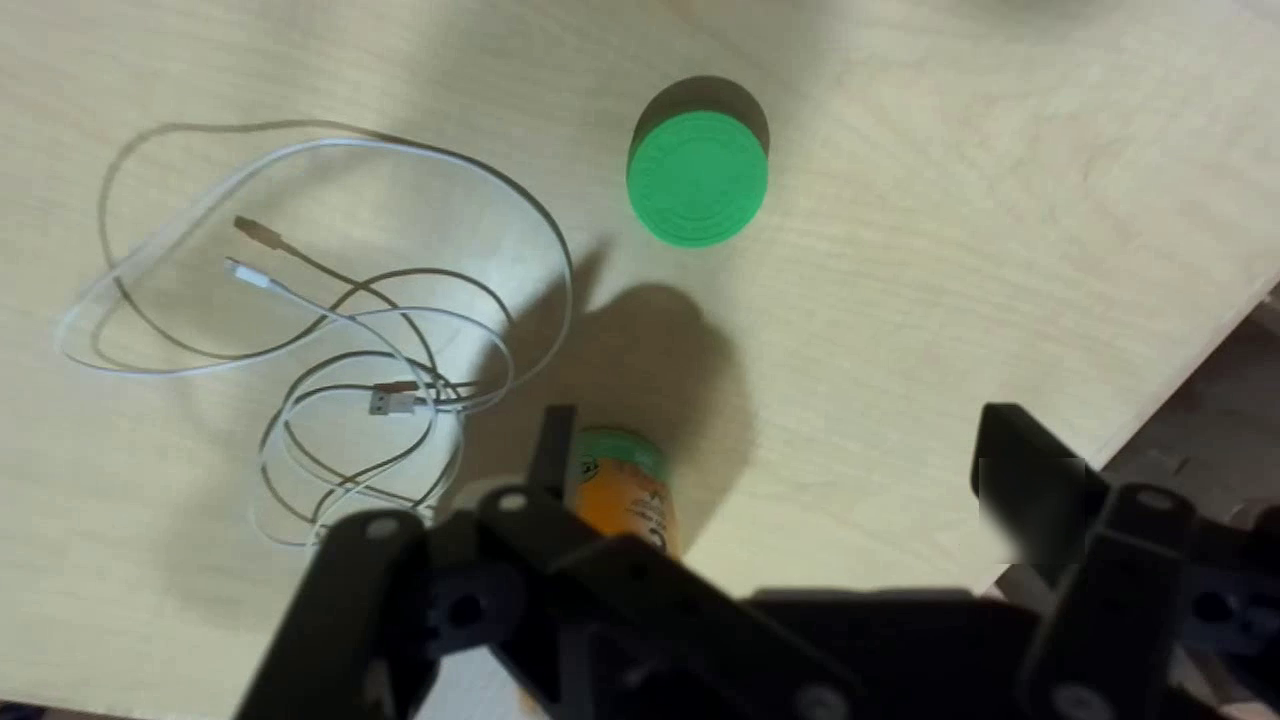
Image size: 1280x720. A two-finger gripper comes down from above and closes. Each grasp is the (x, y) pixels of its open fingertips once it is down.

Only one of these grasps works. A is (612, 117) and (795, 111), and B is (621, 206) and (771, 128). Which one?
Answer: B

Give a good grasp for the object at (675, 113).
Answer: [[614, 207], [779, 128]]

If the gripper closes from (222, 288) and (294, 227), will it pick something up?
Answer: Yes

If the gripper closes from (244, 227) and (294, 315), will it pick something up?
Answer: No

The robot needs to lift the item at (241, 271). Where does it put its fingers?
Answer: [[250, 306], [326, 260]]

